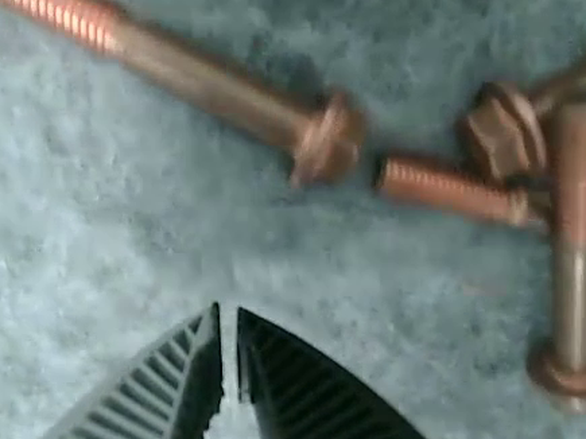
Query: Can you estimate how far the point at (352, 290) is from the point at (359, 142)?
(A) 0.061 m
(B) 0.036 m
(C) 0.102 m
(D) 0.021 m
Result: B
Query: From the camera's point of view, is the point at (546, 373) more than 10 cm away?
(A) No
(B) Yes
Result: B
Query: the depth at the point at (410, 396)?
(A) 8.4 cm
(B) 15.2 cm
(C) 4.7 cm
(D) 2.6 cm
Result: B
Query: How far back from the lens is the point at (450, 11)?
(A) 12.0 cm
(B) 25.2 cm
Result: A
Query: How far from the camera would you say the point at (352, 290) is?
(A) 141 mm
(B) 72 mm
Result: A
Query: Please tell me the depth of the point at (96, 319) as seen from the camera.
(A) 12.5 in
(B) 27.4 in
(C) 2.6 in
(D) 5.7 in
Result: D
